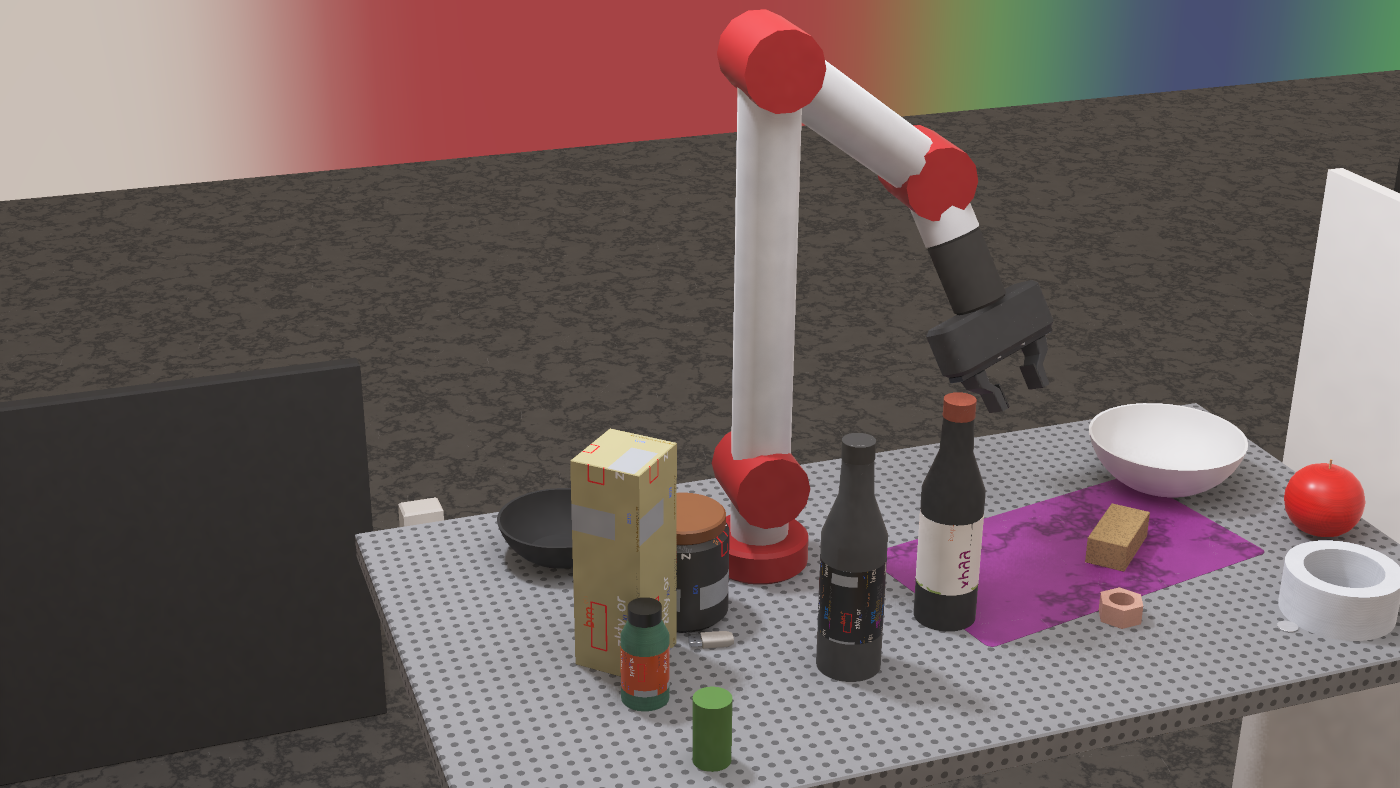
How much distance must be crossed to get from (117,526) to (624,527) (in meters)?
1.557

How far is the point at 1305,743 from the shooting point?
235.5 cm

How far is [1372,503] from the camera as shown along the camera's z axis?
7.102 feet

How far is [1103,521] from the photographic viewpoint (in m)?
1.874

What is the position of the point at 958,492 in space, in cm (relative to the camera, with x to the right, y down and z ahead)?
(23.9, 9.1, 167.5)

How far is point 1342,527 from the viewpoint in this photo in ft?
6.161

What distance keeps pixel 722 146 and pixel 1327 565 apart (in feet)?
15.517

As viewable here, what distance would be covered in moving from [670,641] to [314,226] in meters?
4.112

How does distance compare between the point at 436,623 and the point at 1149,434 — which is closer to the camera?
the point at 436,623

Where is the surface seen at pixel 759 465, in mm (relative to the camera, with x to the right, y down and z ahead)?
(58, 70, 1760)

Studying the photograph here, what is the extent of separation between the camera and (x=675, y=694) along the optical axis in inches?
64.32

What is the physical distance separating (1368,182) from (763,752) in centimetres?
107.3

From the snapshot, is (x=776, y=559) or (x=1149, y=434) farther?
(x=1149, y=434)

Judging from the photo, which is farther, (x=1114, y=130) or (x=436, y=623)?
(x=1114, y=130)

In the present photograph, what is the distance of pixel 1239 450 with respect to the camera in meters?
1.996

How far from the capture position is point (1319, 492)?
6.140 feet

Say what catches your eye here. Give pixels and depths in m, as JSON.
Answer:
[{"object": "nut", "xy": [1120, 608], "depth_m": 1.735}]

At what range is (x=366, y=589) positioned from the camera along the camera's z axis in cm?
308.1
